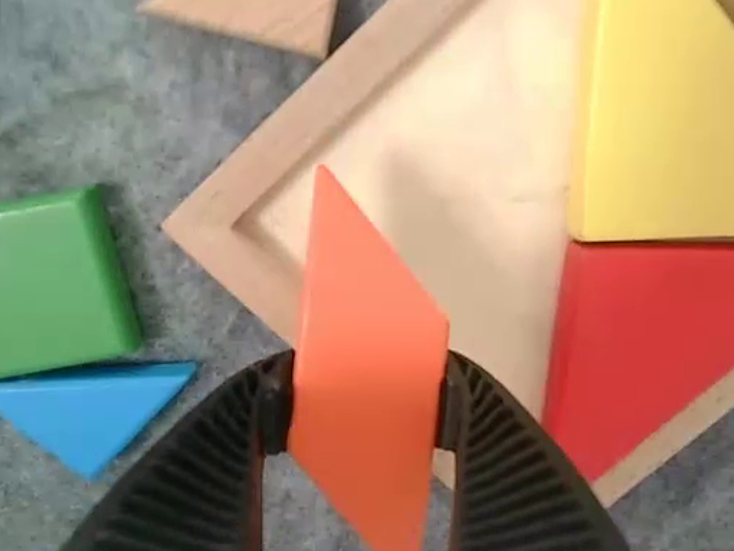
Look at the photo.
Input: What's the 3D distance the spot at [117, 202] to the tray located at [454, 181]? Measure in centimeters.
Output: 7.2 cm
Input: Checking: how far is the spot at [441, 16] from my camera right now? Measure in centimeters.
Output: 13.0 cm
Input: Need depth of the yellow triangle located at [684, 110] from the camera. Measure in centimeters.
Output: 13.5 cm
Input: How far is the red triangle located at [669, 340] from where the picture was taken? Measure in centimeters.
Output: 15.2 cm
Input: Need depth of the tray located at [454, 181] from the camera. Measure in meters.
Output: 0.142 m
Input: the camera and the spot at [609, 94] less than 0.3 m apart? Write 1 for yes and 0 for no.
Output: 1
